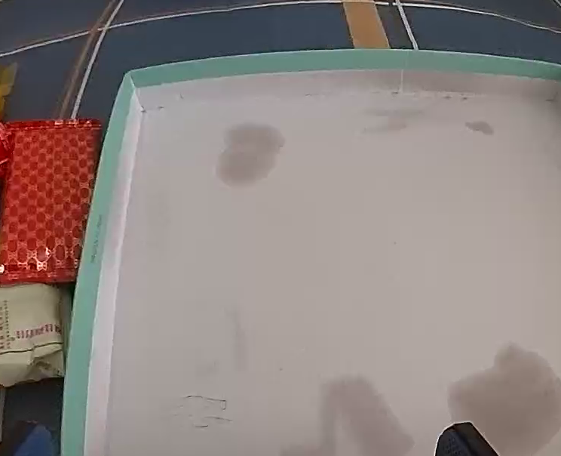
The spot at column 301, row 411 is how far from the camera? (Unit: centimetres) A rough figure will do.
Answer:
It's about 17 cm away.
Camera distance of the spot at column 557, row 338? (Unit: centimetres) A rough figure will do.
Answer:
Close to 18 cm.
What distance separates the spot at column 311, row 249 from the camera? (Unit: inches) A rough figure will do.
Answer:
Roughly 8 in from the viewpoint.
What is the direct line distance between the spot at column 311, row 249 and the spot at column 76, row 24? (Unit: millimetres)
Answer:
It's about 313 mm.
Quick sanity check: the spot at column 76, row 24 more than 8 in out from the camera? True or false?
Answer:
true
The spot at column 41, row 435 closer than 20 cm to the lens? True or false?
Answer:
true
